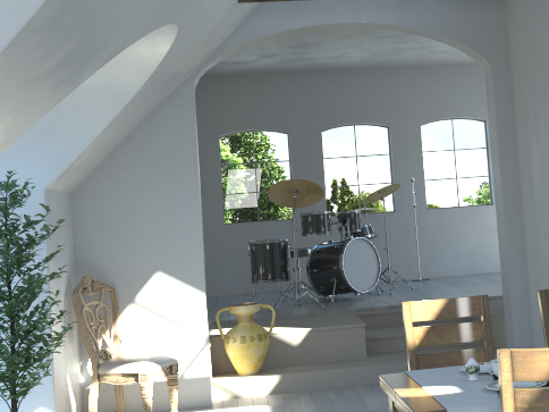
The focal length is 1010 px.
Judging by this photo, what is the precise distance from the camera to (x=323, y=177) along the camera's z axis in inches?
540

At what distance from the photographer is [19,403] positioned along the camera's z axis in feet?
21.7

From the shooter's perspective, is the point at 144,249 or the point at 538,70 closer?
the point at 538,70

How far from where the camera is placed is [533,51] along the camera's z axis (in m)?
7.89

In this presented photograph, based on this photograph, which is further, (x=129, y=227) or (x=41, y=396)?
(x=129, y=227)

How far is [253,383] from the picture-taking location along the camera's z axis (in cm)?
876

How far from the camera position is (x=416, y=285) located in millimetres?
12640

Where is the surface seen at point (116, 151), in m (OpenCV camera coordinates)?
(-1.29, -0.46, 8.48)

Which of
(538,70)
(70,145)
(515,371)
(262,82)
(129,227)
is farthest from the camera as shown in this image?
(262,82)

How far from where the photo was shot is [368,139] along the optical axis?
13847 millimetres

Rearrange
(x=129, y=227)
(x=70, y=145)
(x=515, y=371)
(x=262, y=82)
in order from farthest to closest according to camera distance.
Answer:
(x=262, y=82), (x=129, y=227), (x=70, y=145), (x=515, y=371)

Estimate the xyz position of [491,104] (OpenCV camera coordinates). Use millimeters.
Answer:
(1911, -885, 8702)

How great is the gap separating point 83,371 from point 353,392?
7.19 ft

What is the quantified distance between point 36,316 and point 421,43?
21.6ft

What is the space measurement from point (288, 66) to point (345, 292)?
334cm

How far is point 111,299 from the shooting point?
331 inches

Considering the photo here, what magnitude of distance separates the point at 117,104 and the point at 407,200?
23.8ft

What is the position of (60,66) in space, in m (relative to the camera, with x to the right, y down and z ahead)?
(-1.01, -0.67, 4.91)

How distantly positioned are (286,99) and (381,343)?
507 cm

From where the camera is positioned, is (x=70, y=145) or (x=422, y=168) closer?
(x=70, y=145)

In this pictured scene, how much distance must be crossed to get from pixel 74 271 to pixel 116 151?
40.1 inches

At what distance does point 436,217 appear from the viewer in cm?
1377

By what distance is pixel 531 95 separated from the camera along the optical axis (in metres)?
8.06
